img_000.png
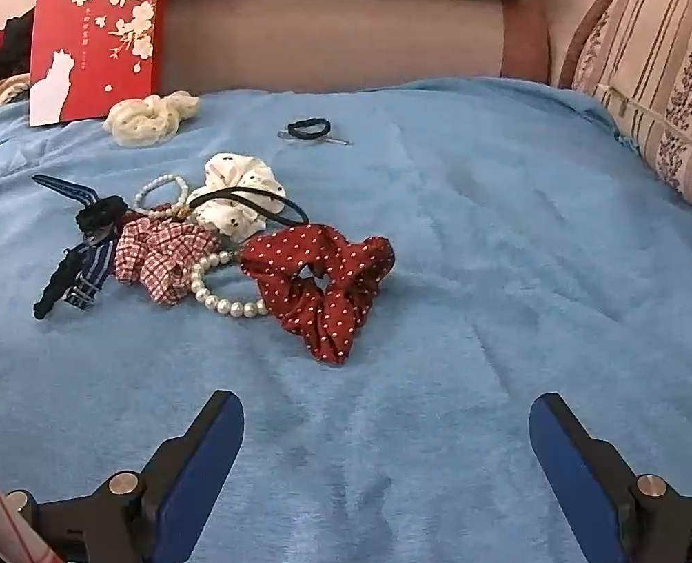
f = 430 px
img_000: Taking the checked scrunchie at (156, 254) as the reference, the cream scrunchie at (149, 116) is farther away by 17.6 cm.
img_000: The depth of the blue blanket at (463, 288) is 28.9 cm.
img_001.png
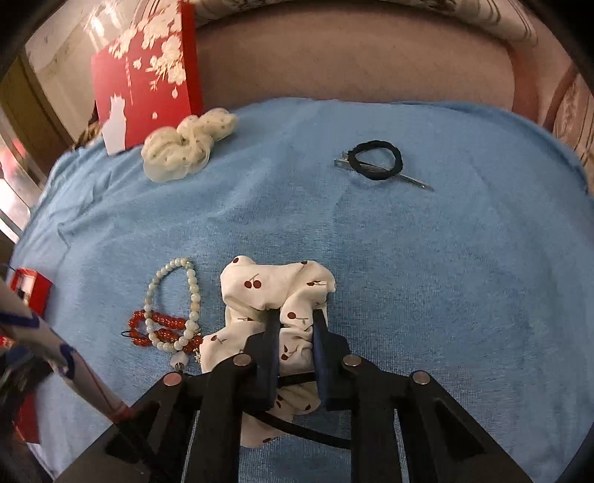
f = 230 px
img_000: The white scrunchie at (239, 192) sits 32.5 cm from the camera.
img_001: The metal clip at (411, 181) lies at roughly 16.5 cm from the camera.
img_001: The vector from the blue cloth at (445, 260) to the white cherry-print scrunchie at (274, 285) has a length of 11.3 cm.
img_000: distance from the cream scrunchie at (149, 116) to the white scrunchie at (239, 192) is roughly 25.0 cm
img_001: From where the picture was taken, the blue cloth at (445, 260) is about 12.8 cm away.
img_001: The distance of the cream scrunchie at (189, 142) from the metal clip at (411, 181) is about 22.5 cm.
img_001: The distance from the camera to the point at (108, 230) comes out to 19.4 cm.
